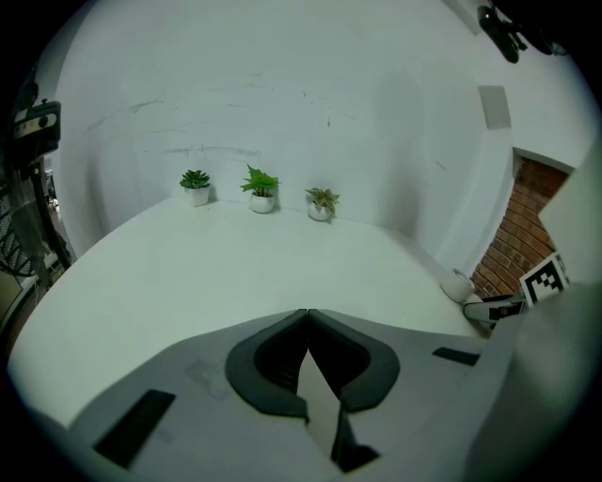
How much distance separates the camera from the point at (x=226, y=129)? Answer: 26.6 centimetres
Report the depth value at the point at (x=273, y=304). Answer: 13.9 centimetres
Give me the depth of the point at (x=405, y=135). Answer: 31.6 centimetres
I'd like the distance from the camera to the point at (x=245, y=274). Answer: 16.5 centimetres
